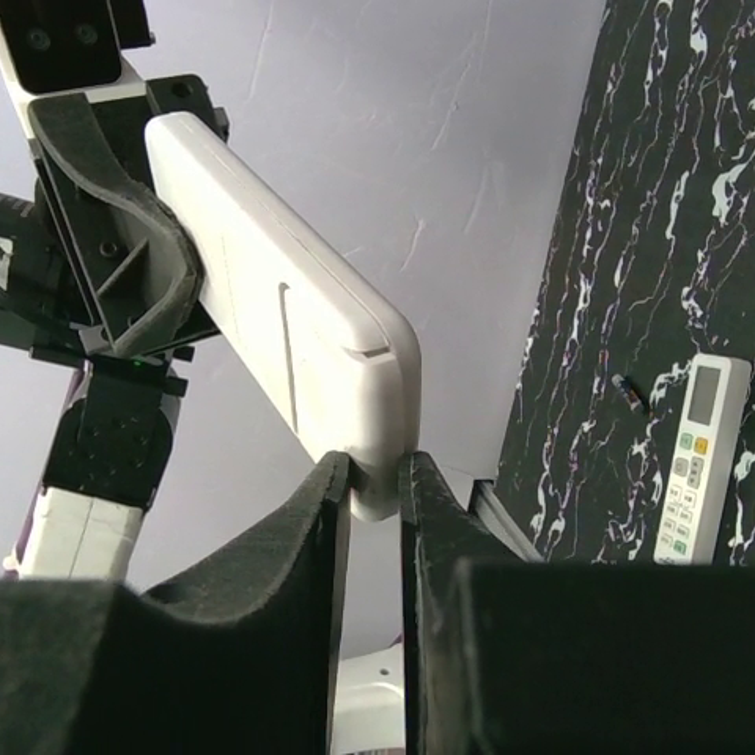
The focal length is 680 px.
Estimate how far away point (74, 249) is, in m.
0.264
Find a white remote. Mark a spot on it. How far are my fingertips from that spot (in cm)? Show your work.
Where the fingertips would meet: pixel (374, 465), depth ≈ 14.9 cm
White remote: pixel (721, 373), depth ≈ 43.8 cm
Ahead = object depth - fingertip depth = 43.8 - 14.9 = 28.9 cm
Right of the fingertips ≈ 20.8 cm
Down from the fingertips ≈ -2.5 cm
Distance = sqrt(ahead^2 + right^2 + down^2) = sqrt(28.9^2 + 20.8^2 + (-2.5)^2) = 35.7 cm
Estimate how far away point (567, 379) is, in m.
0.664
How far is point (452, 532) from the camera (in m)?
0.095
